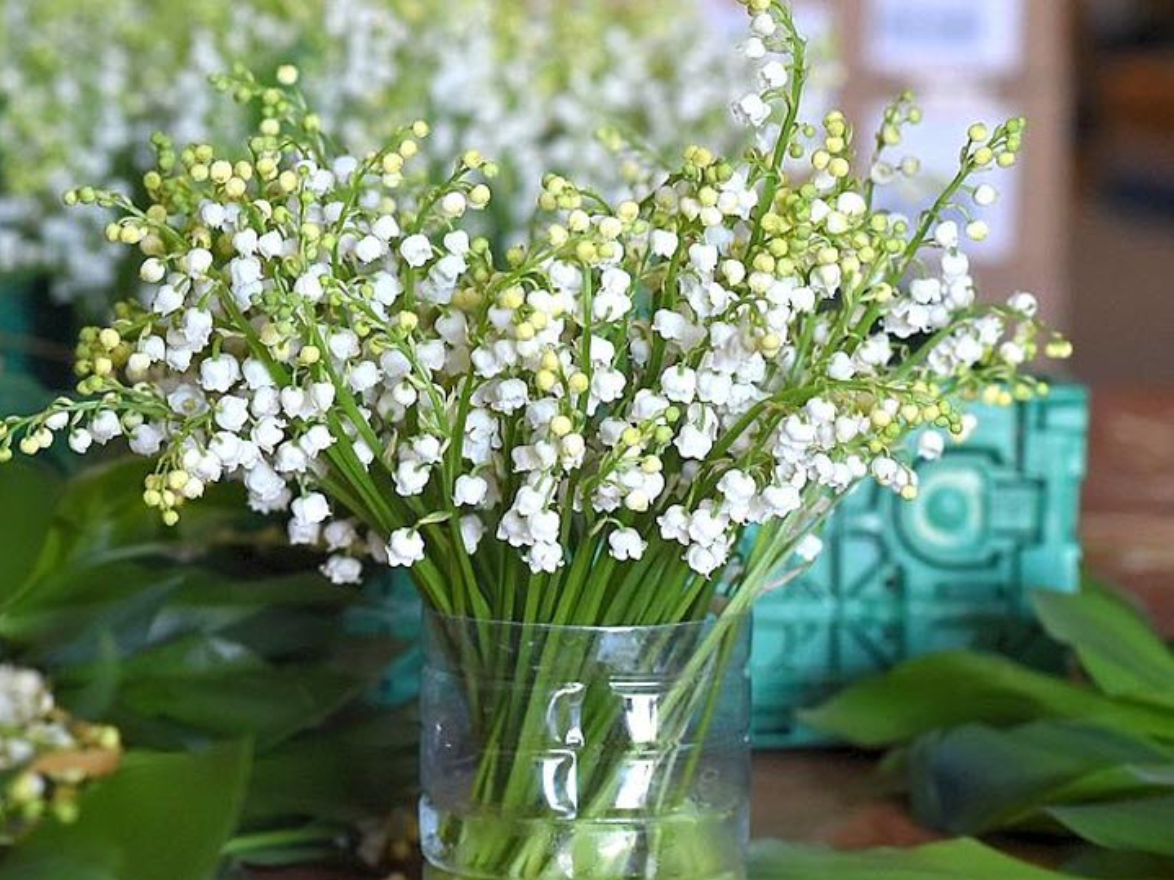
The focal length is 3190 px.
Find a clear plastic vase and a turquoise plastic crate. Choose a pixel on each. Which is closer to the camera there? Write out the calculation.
Clear plastic vase: pixel (583, 800), depth ≈ 82.2 cm
Turquoise plastic crate: pixel (890, 568), depth ≈ 106.2 cm
Comparison: 82.2 < 106.2
Closer: clear plastic vase
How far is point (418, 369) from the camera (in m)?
0.782
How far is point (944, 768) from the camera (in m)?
0.978
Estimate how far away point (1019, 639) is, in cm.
106.0
